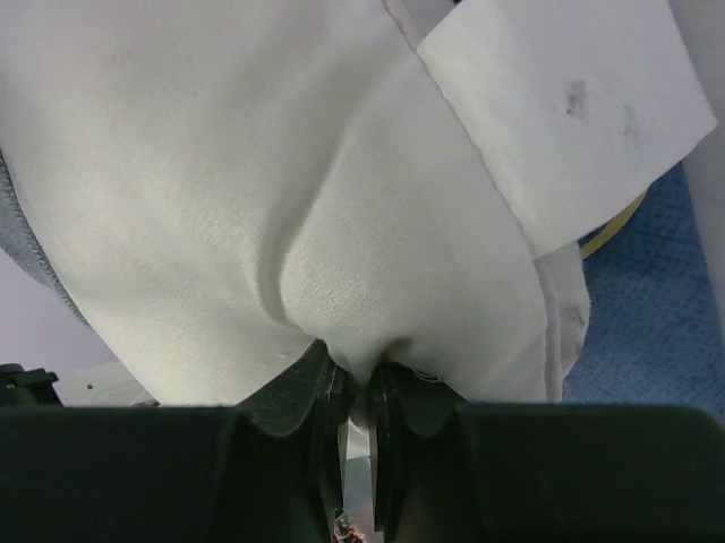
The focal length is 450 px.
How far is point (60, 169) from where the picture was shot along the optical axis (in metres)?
0.17

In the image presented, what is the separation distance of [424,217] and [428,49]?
3.8 centimetres

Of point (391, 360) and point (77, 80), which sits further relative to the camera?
point (77, 80)

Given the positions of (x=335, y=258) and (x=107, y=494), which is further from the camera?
(x=335, y=258)

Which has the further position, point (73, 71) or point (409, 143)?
point (73, 71)

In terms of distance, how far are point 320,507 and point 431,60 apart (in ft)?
0.30

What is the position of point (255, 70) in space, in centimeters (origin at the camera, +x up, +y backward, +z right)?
(5.1, -10.9, -2.7)

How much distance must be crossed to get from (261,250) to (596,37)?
9.3 cm

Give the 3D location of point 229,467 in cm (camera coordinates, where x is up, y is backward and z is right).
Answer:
(-1.4, -3.2, -1.0)

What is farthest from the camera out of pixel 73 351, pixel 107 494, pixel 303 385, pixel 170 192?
pixel 73 351

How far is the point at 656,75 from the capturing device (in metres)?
0.10

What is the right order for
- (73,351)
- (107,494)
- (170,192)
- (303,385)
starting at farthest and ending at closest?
(73,351)
(170,192)
(303,385)
(107,494)

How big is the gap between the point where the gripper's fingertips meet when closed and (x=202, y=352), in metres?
0.06

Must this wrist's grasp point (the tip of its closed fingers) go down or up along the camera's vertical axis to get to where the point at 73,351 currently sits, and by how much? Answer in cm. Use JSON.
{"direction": "down", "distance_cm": 12.2}

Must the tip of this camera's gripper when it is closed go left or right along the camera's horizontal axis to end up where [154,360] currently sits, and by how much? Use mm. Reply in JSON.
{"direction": "left", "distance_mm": 81}

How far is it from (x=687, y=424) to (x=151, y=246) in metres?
0.15

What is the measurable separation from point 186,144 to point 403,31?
0.07 m

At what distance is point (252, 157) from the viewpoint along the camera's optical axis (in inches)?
4.55

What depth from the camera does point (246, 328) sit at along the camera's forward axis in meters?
0.15

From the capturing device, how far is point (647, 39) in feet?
0.31

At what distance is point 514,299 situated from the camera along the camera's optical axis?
0.10 m

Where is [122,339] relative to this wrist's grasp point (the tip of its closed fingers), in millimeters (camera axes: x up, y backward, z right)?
(-8, -34, -96)

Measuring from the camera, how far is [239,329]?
5.87 inches

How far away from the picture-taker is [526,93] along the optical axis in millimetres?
98

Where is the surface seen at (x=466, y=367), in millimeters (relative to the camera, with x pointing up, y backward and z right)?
(-22, -109, 25)

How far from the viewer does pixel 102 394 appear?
1.751 ft

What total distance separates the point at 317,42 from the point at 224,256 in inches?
2.49
